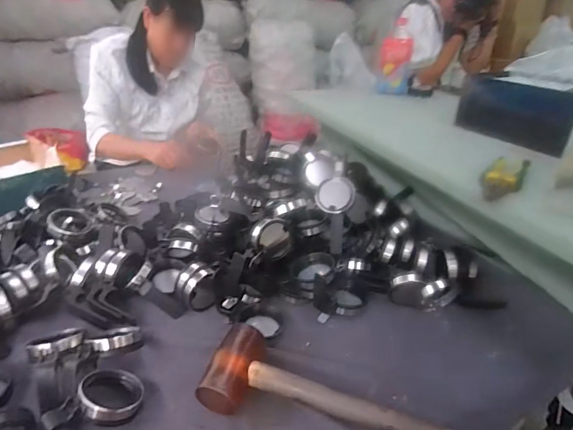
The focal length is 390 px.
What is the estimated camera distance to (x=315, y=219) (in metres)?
0.682

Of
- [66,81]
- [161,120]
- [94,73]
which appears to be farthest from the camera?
[66,81]

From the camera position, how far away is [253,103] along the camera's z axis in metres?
2.616

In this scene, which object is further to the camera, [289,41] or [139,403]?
[289,41]

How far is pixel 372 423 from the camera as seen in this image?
1.389ft

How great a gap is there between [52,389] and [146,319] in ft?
0.580

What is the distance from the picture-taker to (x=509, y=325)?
1.869ft

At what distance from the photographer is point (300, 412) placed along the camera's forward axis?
0.447 metres

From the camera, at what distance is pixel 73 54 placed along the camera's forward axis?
227.2 centimetres

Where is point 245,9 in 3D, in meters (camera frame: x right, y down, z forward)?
(-0.273, -1.355, 2.547)

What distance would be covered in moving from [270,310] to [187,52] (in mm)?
970

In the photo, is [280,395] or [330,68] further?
[330,68]

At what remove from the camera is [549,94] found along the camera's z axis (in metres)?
0.732

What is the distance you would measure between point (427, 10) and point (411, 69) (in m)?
0.199

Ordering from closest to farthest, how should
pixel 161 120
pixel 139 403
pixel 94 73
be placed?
1. pixel 139 403
2. pixel 94 73
3. pixel 161 120

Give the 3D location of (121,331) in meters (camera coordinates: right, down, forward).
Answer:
(-0.228, 0.161, 0.532)

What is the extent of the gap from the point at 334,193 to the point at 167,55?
834mm

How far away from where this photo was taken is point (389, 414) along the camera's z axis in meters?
0.429

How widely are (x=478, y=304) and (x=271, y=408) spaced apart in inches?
14.06

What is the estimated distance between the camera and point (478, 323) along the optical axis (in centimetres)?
57.6

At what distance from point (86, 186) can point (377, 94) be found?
90.3cm

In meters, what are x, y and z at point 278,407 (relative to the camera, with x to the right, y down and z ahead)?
(-0.009, 0.228, 0.455)

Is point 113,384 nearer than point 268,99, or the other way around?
point 113,384
